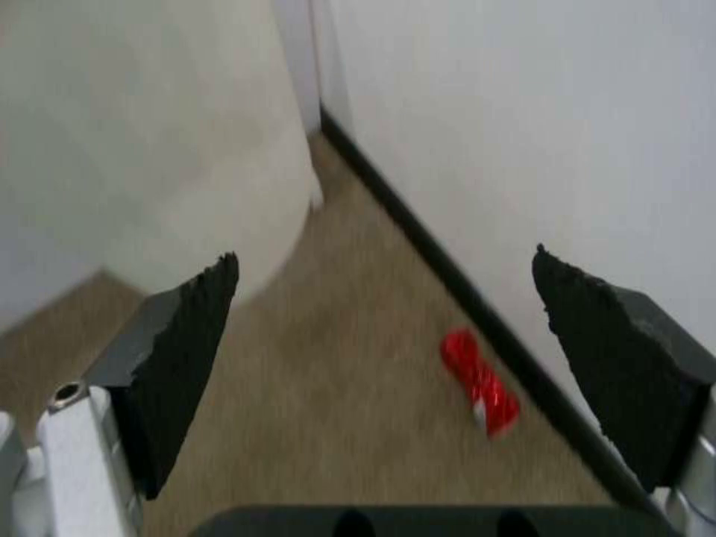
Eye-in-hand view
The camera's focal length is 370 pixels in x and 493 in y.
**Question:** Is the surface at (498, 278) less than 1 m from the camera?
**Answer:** Yes

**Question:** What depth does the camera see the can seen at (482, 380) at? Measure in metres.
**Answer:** 0.503 m

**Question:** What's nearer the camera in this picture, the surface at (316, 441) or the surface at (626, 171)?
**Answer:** The surface at (626, 171)

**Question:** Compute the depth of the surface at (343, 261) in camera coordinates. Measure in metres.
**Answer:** 0.648 m

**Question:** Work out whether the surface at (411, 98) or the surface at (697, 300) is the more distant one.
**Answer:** The surface at (411, 98)

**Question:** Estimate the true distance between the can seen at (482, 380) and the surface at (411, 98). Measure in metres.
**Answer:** 0.311 m

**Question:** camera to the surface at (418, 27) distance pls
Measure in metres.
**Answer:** 0.444 m

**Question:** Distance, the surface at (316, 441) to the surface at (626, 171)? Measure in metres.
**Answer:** 0.432 m

